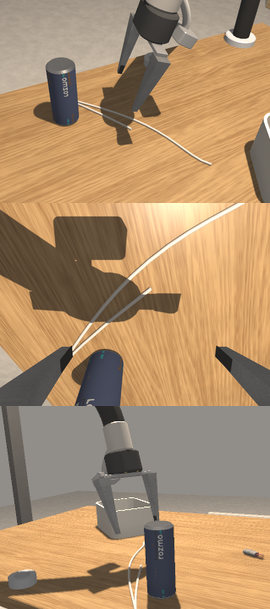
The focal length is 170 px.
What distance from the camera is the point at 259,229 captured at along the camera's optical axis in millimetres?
172

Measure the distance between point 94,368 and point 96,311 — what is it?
0.07 metres

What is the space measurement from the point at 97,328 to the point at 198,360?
0.536 ft

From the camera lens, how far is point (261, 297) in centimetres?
20.8

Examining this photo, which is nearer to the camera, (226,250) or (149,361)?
(226,250)

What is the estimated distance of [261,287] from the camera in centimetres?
20.2

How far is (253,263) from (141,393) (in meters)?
0.27

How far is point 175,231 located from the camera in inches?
6.82

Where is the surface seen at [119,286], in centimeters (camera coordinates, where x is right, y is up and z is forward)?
(-1.9, 2.1, 19.9)

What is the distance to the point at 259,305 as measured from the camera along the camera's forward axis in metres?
0.21

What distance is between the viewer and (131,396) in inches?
12.01

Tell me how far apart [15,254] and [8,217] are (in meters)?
0.04

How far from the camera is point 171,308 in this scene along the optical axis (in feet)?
0.71

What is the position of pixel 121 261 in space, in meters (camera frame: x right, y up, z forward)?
(-0.015, 0.048, 0.188)

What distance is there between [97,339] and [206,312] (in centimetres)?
15.7

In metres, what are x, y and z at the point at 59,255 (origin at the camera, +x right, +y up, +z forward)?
(-0.083, 0.054, 0.185)

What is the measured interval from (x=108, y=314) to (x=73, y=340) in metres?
0.07

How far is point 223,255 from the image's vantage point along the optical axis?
184 mm

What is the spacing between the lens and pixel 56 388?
0.969 feet
